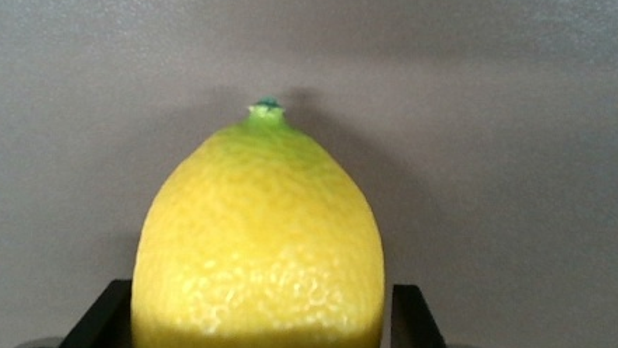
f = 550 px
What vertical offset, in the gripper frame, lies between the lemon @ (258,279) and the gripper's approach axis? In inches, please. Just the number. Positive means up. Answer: 1.3
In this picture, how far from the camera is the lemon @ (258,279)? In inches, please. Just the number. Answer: 4.4
